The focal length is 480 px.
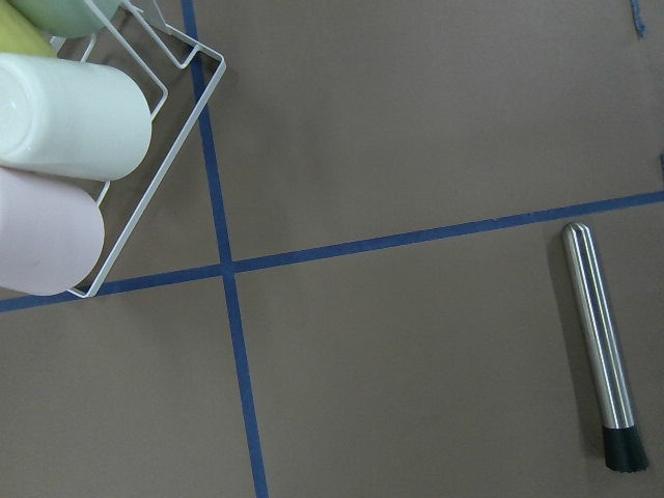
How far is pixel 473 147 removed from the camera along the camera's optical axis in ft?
1.394

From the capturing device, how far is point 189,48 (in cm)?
41.3

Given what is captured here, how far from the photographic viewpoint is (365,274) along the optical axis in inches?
16.23

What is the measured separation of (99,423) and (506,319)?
35.1 cm

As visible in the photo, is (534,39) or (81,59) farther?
(534,39)

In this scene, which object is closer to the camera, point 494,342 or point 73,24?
point 73,24

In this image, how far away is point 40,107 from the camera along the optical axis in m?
0.247

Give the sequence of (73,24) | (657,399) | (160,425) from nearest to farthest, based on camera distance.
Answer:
(73,24) < (160,425) < (657,399)

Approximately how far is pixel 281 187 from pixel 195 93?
108 mm

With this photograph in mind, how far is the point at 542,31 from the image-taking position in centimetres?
43.5

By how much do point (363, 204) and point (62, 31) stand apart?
0.252 meters

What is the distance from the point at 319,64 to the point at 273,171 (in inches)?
4.03

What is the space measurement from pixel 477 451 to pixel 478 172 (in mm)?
240

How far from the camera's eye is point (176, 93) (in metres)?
0.410

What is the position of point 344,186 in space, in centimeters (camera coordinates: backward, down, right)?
(-41.6, -5.7, 1.1)

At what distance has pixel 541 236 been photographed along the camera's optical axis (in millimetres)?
424

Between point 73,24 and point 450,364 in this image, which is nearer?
point 73,24

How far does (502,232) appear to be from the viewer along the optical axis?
42.2 centimetres

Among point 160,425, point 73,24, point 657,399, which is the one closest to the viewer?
point 73,24

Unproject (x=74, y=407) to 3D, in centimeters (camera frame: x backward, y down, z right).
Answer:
(-39.0, 12.6, -21.0)

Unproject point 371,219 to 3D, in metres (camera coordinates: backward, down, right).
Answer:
(-0.415, -0.028, 0.034)

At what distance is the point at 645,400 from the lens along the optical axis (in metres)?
0.421

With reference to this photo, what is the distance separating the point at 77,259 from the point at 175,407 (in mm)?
160
